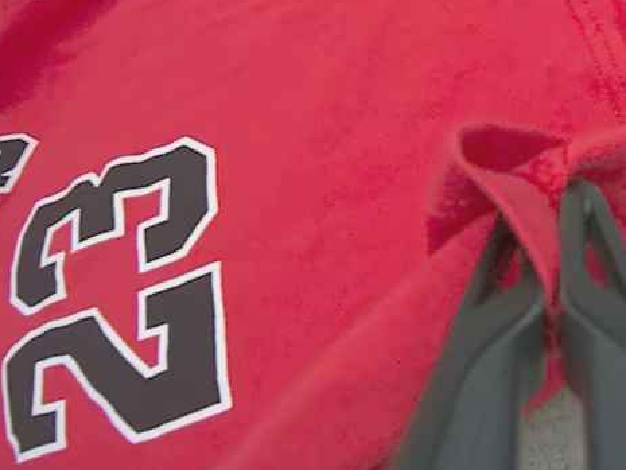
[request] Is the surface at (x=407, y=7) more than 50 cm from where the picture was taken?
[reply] Nope.
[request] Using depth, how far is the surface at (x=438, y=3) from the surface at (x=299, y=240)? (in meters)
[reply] About 0.085 m.
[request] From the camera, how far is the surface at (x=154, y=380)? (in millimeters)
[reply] About 214 mm.
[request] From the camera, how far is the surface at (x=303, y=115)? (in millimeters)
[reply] About 218 mm.
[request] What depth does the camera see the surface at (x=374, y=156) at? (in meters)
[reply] About 0.199 m.
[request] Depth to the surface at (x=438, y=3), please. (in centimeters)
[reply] About 20.6 cm.
